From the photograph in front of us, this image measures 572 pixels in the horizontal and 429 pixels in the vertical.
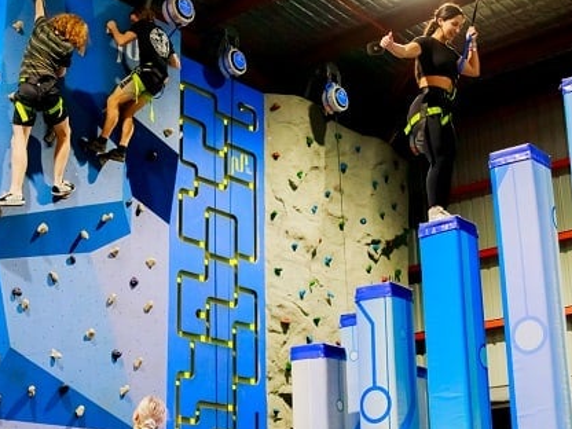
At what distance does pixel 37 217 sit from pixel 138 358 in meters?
1.64

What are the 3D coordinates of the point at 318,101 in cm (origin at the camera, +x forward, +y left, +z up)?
(1173, -37, 135)

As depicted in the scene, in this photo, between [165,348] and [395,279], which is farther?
[395,279]

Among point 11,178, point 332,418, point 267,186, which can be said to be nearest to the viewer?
point 332,418

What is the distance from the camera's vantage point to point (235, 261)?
10.3 metres

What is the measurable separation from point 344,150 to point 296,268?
6.15 feet

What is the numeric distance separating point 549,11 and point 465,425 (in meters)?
7.09

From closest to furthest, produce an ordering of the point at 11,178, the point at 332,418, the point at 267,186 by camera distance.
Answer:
1. the point at 332,418
2. the point at 11,178
3. the point at 267,186

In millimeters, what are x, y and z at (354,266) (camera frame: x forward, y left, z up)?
(11843, -812, -626)

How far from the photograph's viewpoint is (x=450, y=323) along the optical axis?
5.96 meters

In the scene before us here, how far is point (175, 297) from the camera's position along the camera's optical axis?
948 cm

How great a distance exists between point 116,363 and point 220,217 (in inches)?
86.7

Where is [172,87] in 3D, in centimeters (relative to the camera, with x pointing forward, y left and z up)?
(994, 116, 129)

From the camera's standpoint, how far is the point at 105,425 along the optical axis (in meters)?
8.44

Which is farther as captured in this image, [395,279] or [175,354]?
[395,279]

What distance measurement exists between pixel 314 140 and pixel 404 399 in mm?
5854

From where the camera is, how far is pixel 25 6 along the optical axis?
8574 mm

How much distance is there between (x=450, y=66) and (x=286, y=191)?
171 inches

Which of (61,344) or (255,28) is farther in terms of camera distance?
(255,28)

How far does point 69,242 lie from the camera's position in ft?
27.9

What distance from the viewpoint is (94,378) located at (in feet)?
27.7

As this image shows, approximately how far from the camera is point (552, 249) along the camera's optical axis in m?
5.79

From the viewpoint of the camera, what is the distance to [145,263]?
30.2 feet
